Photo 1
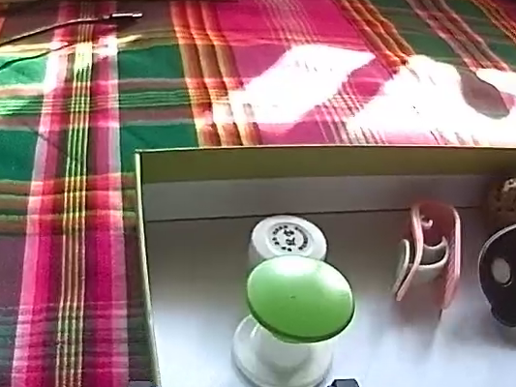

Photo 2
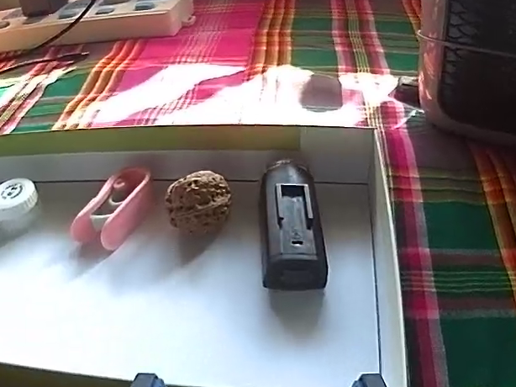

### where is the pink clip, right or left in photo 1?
right

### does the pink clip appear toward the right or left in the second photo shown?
left

